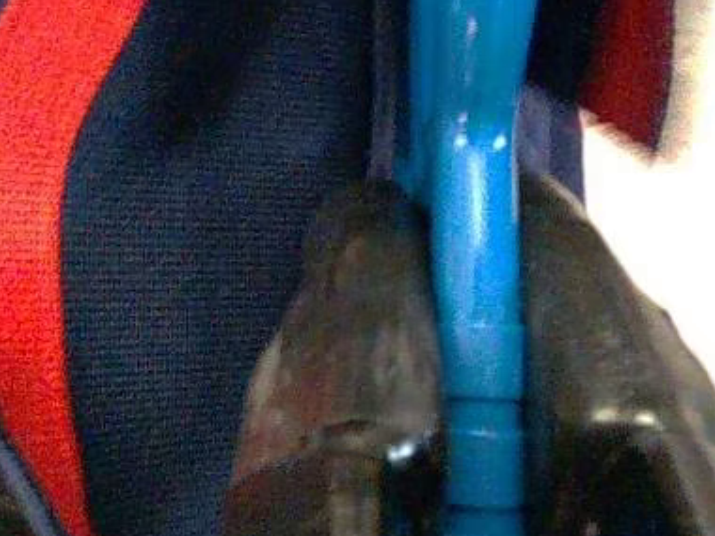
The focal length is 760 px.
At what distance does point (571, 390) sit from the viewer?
2.35 inches

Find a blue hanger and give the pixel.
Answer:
(480,121)

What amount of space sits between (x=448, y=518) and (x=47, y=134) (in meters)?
0.059

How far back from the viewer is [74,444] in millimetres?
91

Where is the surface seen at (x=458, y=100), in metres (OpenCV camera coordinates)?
(0.009, -0.015, 0.068)

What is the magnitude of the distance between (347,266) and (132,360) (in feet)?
0.126

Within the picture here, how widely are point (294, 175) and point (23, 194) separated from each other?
0.037 metres

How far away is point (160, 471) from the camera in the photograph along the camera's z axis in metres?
0.098

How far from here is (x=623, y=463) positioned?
5.8 centimetres

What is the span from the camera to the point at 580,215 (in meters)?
0.076

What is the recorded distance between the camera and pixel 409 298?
0.065 m

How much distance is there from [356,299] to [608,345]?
20mm

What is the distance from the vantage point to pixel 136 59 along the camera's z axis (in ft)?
0.286

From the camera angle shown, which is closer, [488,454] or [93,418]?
[488,454]

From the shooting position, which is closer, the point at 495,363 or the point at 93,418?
the point at 495,363

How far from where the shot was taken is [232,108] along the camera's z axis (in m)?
0.101

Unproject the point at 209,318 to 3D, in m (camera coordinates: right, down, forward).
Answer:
(-0.019, 0.007, 0.101)
